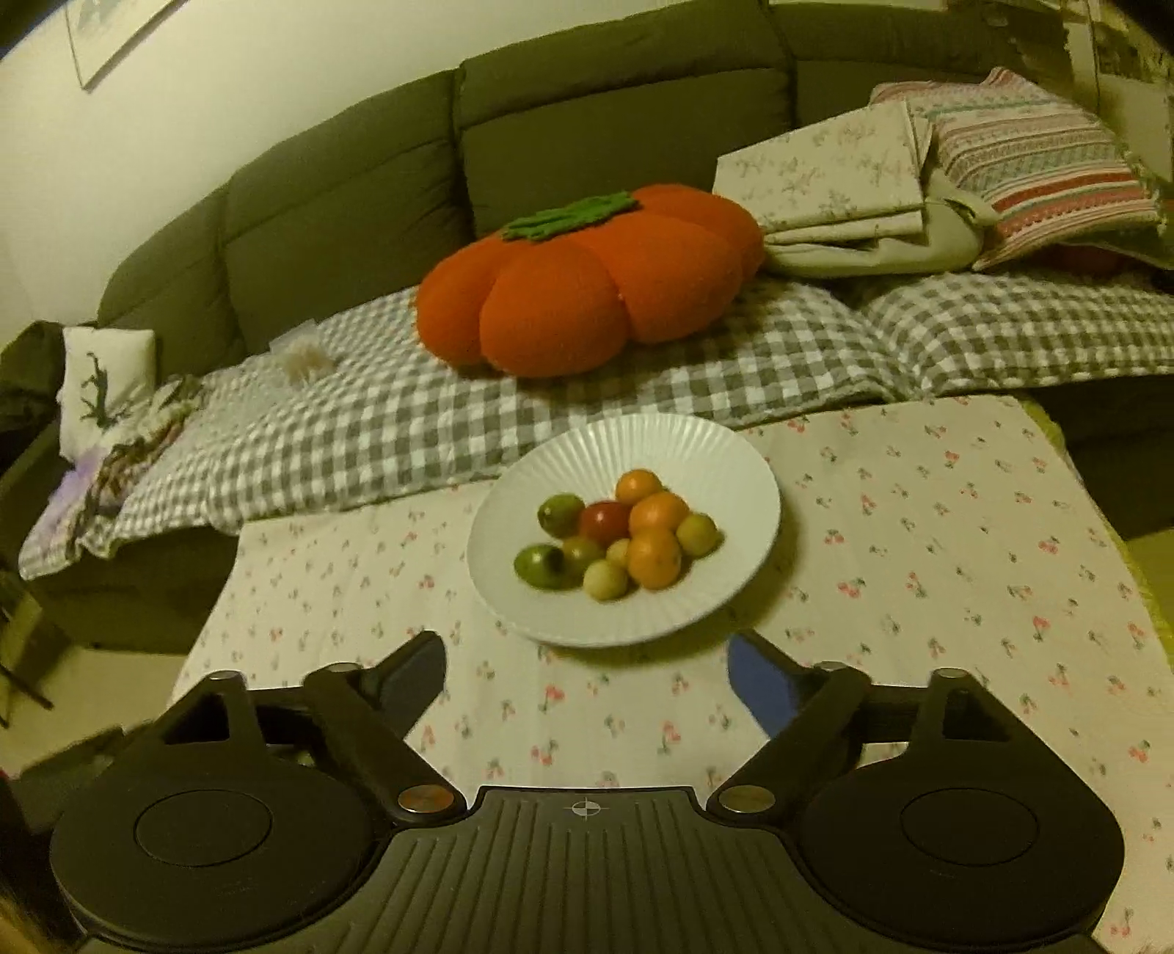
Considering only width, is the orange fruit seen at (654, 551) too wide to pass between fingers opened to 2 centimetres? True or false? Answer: True.
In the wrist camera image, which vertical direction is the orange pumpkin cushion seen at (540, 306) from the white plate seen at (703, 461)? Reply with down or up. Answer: Up.
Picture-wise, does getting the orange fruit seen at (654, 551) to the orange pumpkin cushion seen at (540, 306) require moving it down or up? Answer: Up.
